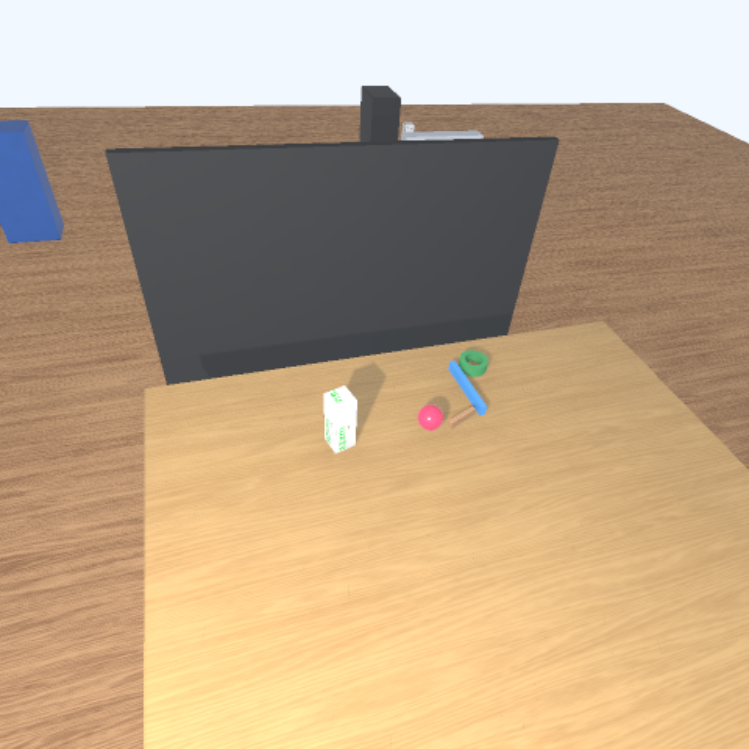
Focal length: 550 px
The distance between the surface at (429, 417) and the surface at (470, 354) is 19.7 centimeters.
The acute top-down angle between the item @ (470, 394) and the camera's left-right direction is 70°.
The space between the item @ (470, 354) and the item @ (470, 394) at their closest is 0.9 centimeters.
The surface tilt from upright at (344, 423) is 0°.
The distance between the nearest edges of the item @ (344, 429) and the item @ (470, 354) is 24.7 centimeters.
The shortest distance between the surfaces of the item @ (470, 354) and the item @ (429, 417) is 12.5 centimeters.
